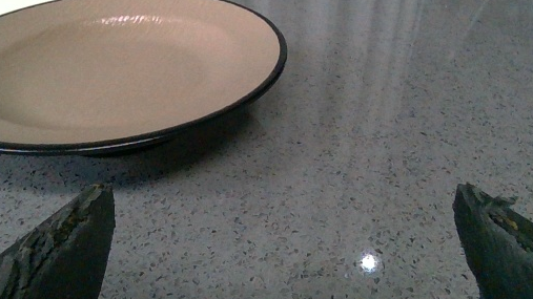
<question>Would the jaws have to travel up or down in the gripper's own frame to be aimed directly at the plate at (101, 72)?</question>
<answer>Down.</answer>
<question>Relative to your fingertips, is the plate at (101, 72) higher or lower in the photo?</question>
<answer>Higher.</answer>
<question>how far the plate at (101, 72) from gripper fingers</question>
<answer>0.226 metres.</answer>
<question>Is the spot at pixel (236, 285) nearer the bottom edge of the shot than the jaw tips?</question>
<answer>Yes.</answer>
